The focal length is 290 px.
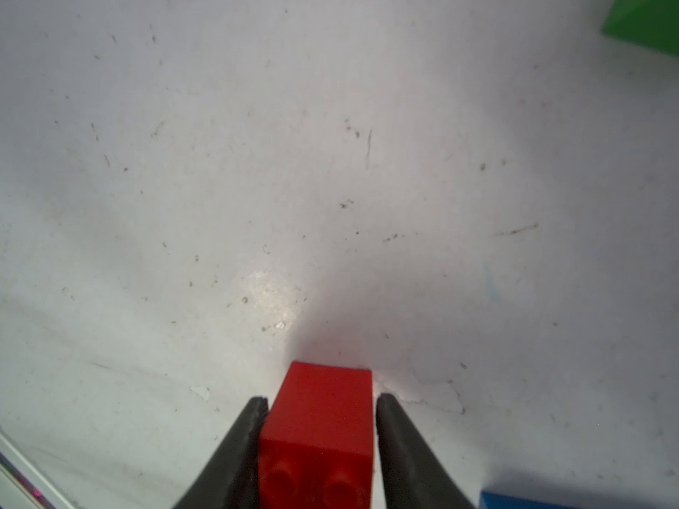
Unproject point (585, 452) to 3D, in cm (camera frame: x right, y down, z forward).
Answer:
(8.7, 6.6, 11.0)

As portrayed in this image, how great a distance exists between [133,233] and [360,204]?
9.2 cm

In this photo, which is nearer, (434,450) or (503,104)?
(503,104)

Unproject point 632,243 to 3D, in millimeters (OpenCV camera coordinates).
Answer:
(91, -3, 97)

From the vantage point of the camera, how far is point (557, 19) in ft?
0.287

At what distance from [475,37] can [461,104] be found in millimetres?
18

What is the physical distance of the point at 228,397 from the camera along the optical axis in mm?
121

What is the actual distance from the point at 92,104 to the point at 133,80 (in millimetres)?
20

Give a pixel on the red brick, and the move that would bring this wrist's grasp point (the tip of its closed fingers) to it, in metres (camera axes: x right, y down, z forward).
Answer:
(320, 423), offset (0.001, -0.004, -0.014)

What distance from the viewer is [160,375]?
0.399ft

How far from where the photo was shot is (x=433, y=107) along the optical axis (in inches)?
3.69

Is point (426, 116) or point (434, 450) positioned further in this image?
point (434, 450)

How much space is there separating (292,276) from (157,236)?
0.057 meters

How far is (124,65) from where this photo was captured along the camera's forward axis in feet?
0.326

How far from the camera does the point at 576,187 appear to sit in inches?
3.74

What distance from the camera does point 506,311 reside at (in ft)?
0.341

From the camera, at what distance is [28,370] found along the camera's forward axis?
129 mm
